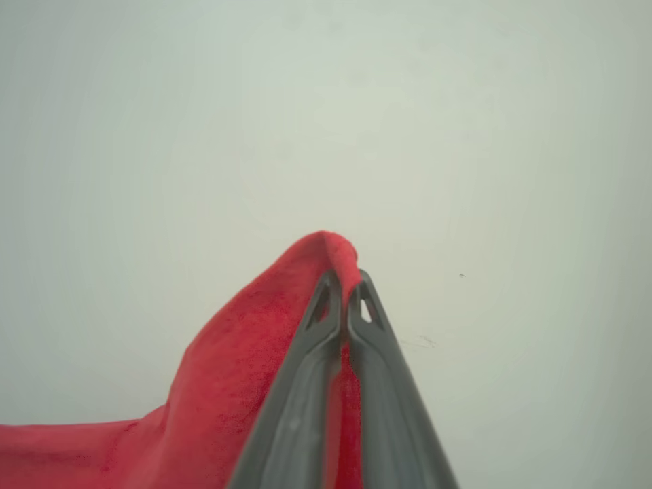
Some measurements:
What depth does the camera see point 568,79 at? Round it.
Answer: 46 centimetres
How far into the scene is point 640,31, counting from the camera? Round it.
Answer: 44 centimetres
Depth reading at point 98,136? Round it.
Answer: 53 centimetres
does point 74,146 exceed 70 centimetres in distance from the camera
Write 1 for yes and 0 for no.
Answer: 0
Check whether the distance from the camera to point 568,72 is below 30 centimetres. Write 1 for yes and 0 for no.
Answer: 0
